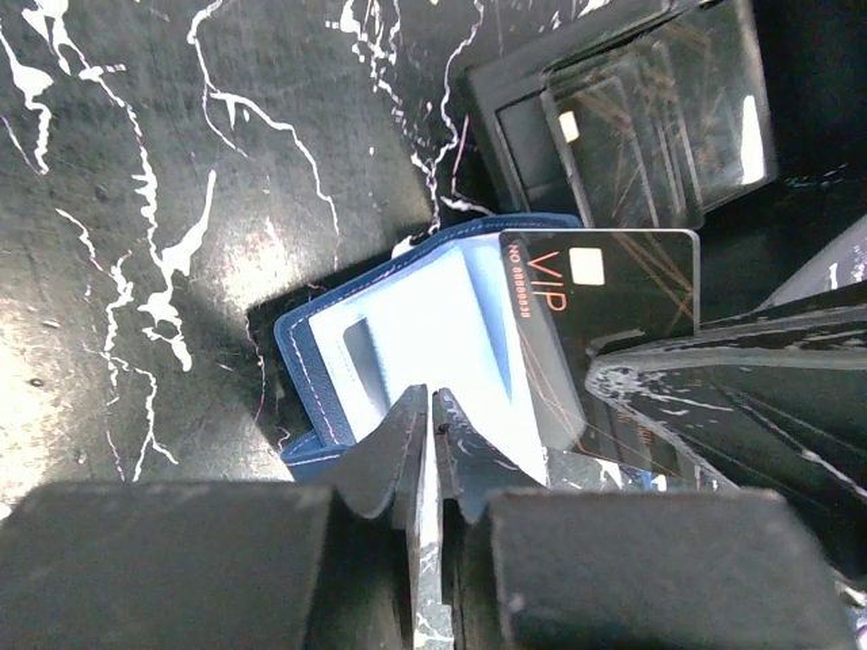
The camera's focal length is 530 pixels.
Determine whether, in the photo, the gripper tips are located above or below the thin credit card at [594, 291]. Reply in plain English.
The gripper tips appear below the thin credit card at [594, 291] in the photo.

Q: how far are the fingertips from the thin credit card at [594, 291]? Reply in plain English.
My estimate: 5.5 centimetres.

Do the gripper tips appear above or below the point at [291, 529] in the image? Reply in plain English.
The gripper tips appear above the point at [291, 529] in the image.

